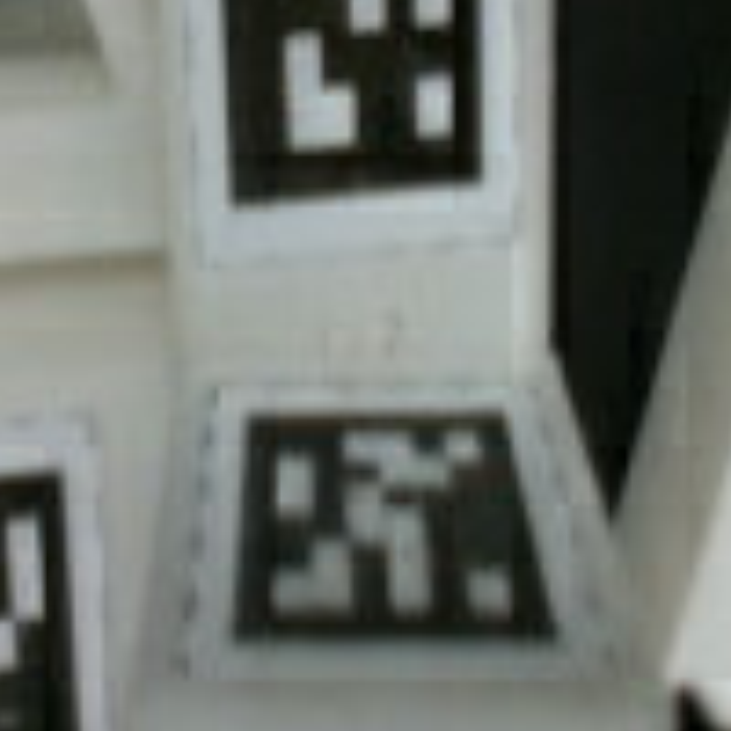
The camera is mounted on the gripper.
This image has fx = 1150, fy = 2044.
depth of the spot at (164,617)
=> Close to 7 cm.
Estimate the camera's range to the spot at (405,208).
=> It's roughly 9 cm from the lens.
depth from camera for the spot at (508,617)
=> Looks like 7 cm.
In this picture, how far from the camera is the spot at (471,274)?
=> It's 9 cm away.
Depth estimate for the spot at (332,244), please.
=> It's roughly 9 cm from the lens.
